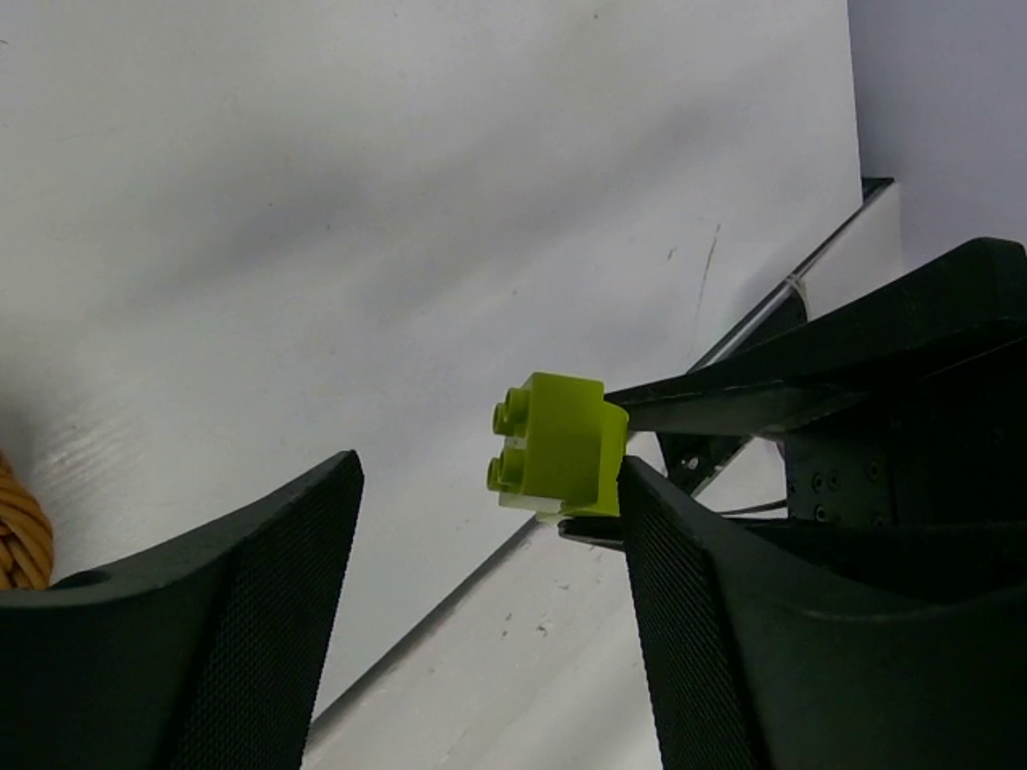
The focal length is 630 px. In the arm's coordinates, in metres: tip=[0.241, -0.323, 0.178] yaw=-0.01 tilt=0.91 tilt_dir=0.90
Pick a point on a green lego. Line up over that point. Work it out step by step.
Green lego: pixel (557, 466)
Where the gripper would land: (266, 364)
Gap right in the picture ≈ 0.018 m
Gap up in the picture ≈ -0.003 m
Picture right, in the arm's axes = (cos(yaw), sin(yaw)) = (cos(-0.01), sin(-0.01)) = (1.000, -0.010)
Picture up, in the arm's axes = (-sin(yaw), cos(yaw)) = (0.010, 1.000)
Move = gap right × picture right + gap up × picture up = 0.018 × (1.000, -0.010) + (-0.003) × (0.010, 1.000) = (0.018, -0.003) m
Target = tip + move = (0.241, -0.323) + (0.018, -0.003) = (0.259, -0.326) m
Length of the move = √(0.018² + (-0.003)²) = 0.018 m
Already lined up (within 0.02 m)? 0.018 < 0.02, so yes
